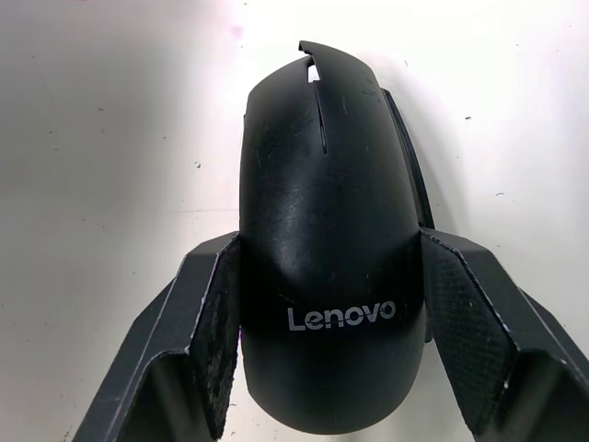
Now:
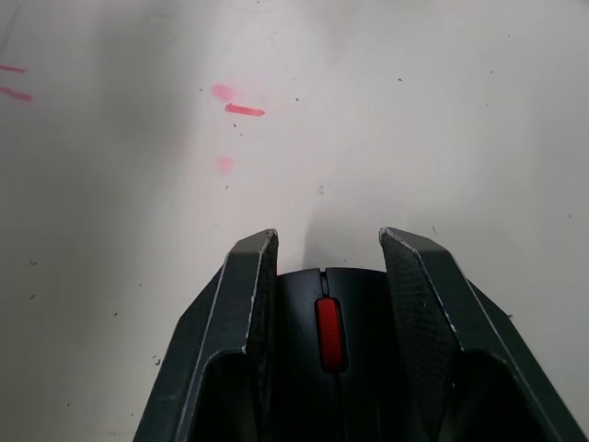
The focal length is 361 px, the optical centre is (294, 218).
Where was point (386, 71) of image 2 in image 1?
out of view
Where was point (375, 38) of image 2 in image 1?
out of view
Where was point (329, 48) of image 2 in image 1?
out of view
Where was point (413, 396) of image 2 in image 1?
on the gripper
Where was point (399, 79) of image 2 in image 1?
out of view
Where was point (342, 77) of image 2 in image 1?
out of view
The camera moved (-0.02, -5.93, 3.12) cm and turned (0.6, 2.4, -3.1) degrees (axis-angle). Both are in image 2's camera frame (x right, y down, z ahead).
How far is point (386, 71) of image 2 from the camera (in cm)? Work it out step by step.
Same point in image 1: out of view, so can't triangulate
Depth by eye ≈ 15.2 cm
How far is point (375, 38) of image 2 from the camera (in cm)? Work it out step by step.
Same point in image 1: out of view, so can't triangulate
Depth by eye ≈ 15.7 cm
